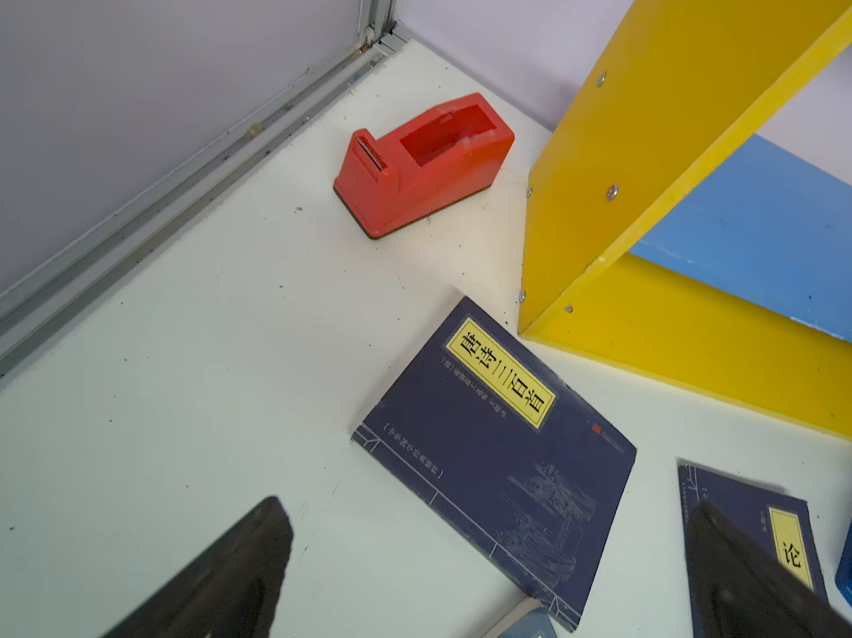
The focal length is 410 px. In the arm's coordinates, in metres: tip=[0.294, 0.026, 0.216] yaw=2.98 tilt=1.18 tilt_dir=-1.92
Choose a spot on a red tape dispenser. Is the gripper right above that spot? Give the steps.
Red tape dispenser: pixel (433, 162)
Going straight down, the gripper lands at: (351, 583)
Gap right in the picture ~ 0.002 m
Gap up in the picture ~ 0.267 m
Picture right, in the arm's axes = (cos(yaw), sin(yaw)) = (cos(2.98), sin(2.98)) = (-0.987, 0.161)
Picture up, in the arm's axes = (-sin(yaw), cos(yaw)) = (-0.161, -0.987)
Move = gap right * picture right + gap up * picture up = 0.002 * (-0.987, 0.161) + 0.267 * (-0.161, -0.987) = (-0.045, -0.263) m
New position = tip + move = (0.294, 0.026) + (-0.045, -0.263) = (0.249, -0.237) m
Distance to move = sqrt((-0.045)**2 + (-0.263)**2) = 0.267 m
Lined up (within 0.02 m)? 0.267 >= 0.02, so no
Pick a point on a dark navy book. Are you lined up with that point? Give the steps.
Dark navy book: pixel (477, 428)
Going straight down, the gripper lands at: (351, 583)
Gap right in the picture ~ 0.072 m
Gap up in the picture ~ 0.090 m
Picture right, in the arm's axes = (cos(yaw), sin(yaw)) = (cos(2.98), sin(2.98)) = (-0.987, 0.161)
Picture up, in the arm's axes = (-sin(yaw), cos(yaw)) = (-0.161, -0.987)
Move = gap right * picture right + gap up * picture up = 0.072 * (-0.987, 0.161) + 0.090 * (-0.161, -0.987) = (-0.086, -0.077) m
New position = tip + move = (0.294, 0.026) + (-0.086, -0.077) = (0.208, -0.051) m
Distance to move = sqrt((-0.086)**2 + (-0.077)**2) = 0.115 m
Lined up (within 0.02 m)? 0.115 >= 0.02, so no
